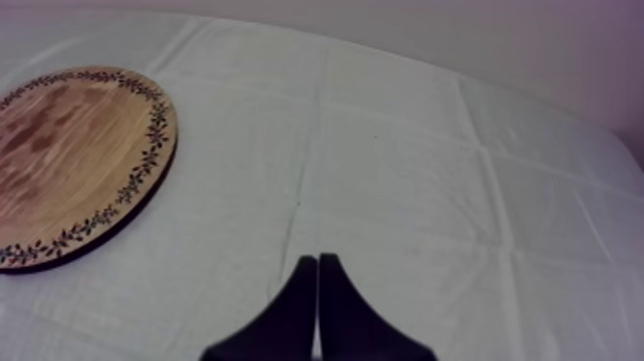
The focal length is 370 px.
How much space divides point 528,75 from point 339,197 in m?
0.478

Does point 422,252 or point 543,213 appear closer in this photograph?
point 422,252

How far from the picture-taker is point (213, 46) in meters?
0.508

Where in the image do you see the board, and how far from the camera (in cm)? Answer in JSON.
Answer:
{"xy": [66, 154], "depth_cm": 31.3}

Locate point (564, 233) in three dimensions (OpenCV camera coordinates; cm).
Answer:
(29.1, 6.5, 39.9)

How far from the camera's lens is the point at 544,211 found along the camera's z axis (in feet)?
1.370

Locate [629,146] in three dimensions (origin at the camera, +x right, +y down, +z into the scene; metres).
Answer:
(0.680, -0.082, 0.654)

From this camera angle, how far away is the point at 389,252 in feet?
1.078

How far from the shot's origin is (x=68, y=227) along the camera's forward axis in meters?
0.257

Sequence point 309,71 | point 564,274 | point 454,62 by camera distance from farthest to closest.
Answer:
point 454,62
point 309,71
point 564,274

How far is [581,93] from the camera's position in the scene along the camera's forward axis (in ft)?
1.990

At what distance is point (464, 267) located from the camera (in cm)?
33.4

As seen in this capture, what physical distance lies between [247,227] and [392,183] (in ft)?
0.526

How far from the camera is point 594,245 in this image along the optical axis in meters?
0.398

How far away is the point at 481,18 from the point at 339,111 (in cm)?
31.7

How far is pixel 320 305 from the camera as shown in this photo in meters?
0.088

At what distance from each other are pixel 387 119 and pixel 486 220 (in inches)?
7.03

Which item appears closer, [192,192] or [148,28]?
[192,192]
